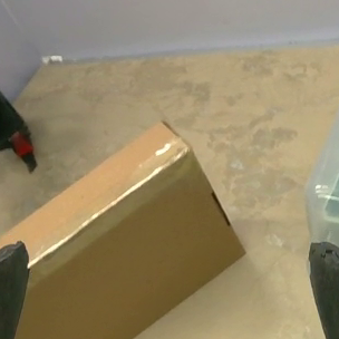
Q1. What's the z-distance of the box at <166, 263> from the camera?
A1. ~19.4 inches

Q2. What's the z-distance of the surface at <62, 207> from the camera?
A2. ~17.4 inches

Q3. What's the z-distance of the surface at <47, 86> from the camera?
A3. ~38.3 inches

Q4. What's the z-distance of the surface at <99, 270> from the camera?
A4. ~17.6 inches

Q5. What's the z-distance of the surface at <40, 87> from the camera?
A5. ~38.7 inches

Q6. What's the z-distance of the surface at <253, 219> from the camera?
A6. ~22.8 inches

